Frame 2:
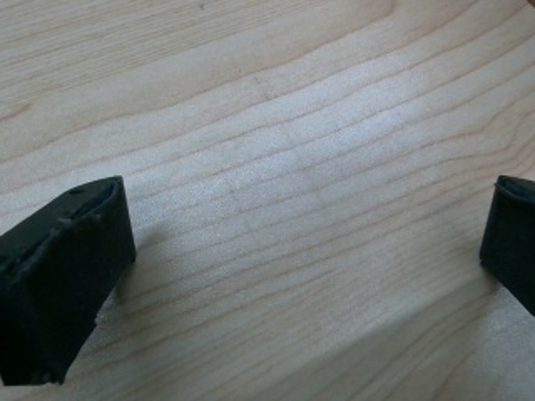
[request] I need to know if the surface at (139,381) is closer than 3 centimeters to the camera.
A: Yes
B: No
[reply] B
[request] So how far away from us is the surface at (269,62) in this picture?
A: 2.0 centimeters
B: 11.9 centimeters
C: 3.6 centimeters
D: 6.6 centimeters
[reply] B
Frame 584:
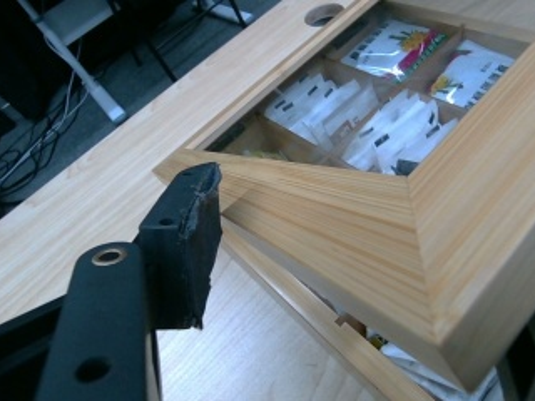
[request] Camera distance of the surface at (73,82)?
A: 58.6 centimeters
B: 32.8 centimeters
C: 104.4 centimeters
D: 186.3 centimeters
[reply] D
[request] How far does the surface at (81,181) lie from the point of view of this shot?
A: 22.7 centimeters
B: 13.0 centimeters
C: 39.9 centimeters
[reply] C
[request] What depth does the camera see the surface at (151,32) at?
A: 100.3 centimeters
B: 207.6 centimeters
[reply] B
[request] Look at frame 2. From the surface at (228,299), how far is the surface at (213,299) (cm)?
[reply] 0.4 centimeters
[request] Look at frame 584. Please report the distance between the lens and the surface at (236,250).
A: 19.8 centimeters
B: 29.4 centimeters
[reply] A
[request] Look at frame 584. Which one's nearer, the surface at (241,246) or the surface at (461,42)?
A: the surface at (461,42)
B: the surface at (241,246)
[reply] B
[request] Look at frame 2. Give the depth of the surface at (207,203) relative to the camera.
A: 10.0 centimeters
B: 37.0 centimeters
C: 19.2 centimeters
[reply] A
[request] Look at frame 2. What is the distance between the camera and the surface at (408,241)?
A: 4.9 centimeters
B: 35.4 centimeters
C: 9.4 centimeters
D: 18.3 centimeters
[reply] C
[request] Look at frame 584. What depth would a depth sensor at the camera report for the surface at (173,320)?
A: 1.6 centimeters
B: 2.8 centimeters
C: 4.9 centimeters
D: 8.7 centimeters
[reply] D
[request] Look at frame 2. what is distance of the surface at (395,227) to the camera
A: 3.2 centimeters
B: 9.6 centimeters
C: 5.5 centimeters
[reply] B
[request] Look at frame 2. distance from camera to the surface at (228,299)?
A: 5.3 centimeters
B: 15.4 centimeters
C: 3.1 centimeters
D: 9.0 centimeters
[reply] D
